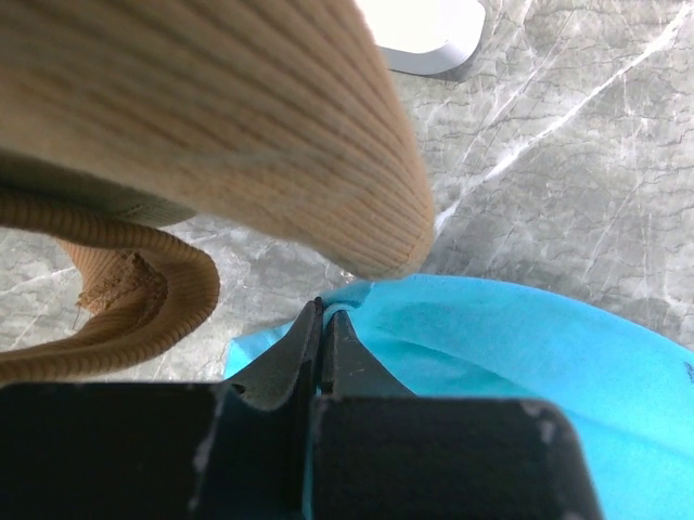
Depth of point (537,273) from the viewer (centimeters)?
Looks like 20.1 centimeters.
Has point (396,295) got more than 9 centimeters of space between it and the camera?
yes
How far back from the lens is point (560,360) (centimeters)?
Estimated at 18.0 centimeters.
